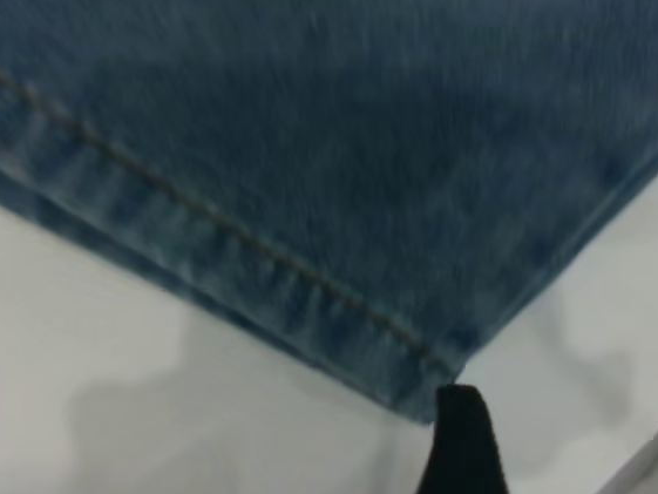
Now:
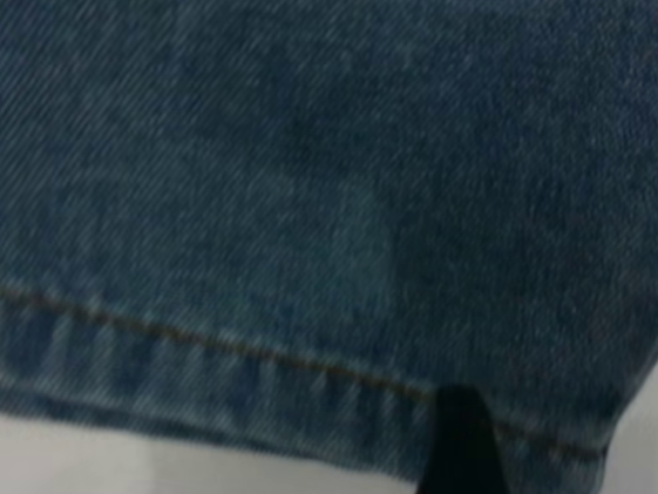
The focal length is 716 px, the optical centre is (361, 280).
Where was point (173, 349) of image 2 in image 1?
[166, 202]
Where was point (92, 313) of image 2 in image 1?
[113, 152]
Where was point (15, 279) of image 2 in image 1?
[61, 104]
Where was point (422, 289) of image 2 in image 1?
[364, 222]
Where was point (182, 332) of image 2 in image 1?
[178, 193]
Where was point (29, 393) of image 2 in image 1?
[34, 201]
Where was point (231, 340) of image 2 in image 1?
[212, 212]
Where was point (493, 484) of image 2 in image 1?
on the gripper
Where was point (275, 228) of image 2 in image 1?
[274, 137]
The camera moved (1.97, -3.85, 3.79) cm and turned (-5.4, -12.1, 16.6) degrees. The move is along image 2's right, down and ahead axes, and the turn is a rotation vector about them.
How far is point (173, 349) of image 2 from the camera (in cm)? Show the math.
Match in image 1: (166, 202)
Lens distortion: small
With the camera's turn undone = (166, 202) rotated by (5.4, 12.1, -16.6) degrees = (295, 174)
Shift in y = 174 - 349 = -175 px
Pixels from centre = 174 - 280 = -106 px
Depth = (focal length × move down - pixels from centre × move ahead) / shift = (716 × (-3.85) - (-106) × 3.79) / (-175) = (-2756.6 - (-401.74)) / (-175) = -2354.86 / (-175) = 13.5 cm
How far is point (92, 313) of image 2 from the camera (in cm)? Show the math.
Match in image 1: (113, 152)
Lens distortion: small
With the camera's turn undone = (113, 152) rotated by (5.4, 12.1, -16.6) degrees = (234, 143)
Shift in y = 143 - 313 = -170 px
Pixels from centre = 143 - 280 = -137 px
Depth = (focal length × move down - pixels from centre × move ahead) / shift = (716 × (-3.85) - (-137) × 3.79) / (-170) = (-2756.6 - (-519.23)) / (-170) = -2237.37 / (-170) = 13.2 cm
